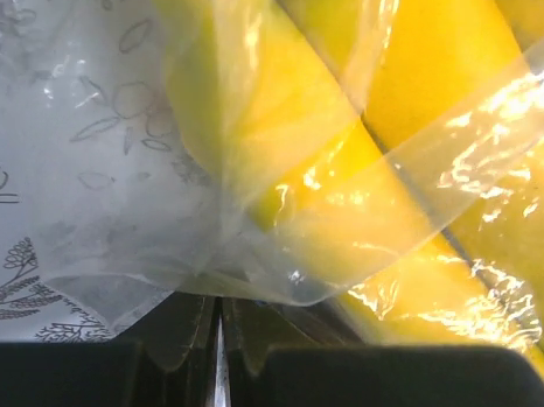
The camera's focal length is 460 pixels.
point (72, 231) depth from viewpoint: 11.4 cm
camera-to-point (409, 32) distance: 10.1 cm
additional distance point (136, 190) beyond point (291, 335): 3.1 cm
